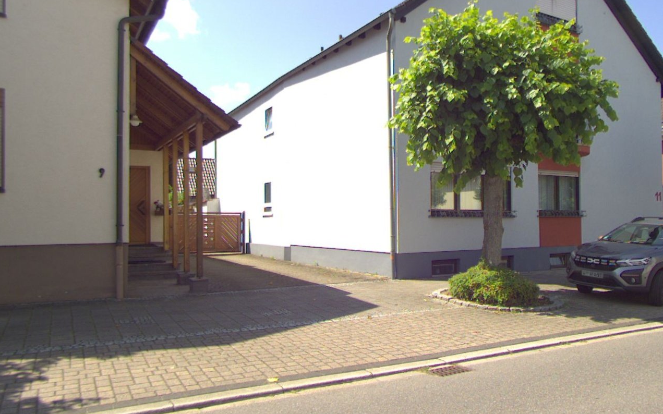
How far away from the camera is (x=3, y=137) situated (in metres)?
8.63

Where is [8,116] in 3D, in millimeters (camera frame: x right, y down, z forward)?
(-5374, -1448, 8683)

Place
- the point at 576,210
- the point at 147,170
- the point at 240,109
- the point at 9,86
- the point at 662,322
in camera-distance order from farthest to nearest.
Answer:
the point at 240,109 > the point at 576,210 > the point at 147,170 > the point at 9,86 > the point at 662,322

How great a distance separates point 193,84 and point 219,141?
49.9 ft

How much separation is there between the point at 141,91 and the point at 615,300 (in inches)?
427

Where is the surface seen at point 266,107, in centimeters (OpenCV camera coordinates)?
(-248, -366, 1966)

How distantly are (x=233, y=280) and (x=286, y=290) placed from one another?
1832 millimetres

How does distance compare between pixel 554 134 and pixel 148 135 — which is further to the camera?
pixel 148 135

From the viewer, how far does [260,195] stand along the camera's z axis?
19572 millimetres

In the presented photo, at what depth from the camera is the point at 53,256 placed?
898 centimetres

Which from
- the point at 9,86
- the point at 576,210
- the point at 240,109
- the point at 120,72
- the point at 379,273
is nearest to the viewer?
the point at 9,86

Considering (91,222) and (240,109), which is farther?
(240,109)

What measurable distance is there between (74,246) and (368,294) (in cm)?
525

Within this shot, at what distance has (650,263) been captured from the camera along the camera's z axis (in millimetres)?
9226

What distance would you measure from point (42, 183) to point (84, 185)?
644 mm

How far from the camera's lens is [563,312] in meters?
8.01

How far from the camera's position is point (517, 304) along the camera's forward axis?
8.57 meters

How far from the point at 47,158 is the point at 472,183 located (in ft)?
33.4

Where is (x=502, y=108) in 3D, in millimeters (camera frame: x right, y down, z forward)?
(2973, -1648, 8852)

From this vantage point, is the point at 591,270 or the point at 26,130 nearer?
the point at 26,130

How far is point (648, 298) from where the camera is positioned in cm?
941

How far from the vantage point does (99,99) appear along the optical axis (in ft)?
30.6

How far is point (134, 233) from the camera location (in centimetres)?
1424
